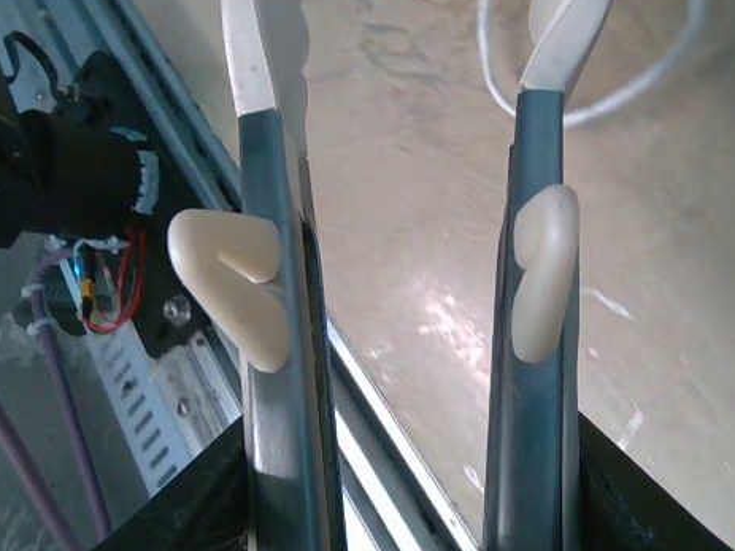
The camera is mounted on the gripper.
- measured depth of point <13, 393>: 17 inches
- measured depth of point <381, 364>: 11 inches
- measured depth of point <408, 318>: 10 inches
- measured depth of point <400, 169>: 11 inches
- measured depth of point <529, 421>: 3 inches
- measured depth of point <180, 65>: 14 inches
